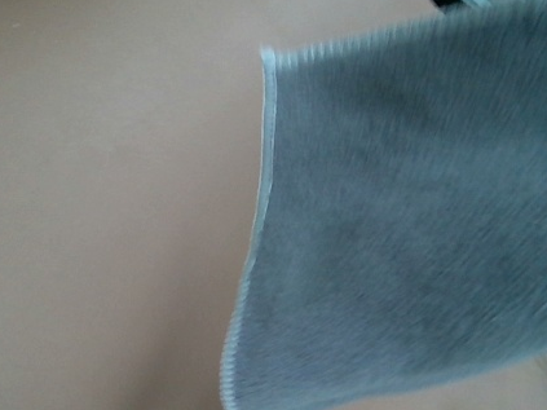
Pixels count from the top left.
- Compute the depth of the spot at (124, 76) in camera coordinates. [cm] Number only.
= 54.0
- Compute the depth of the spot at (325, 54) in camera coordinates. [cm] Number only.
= 24.6
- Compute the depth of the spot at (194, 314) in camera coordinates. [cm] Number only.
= 45.7
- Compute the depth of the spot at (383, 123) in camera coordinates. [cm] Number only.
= 23.4
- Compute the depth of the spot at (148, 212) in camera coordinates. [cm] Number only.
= 47.8
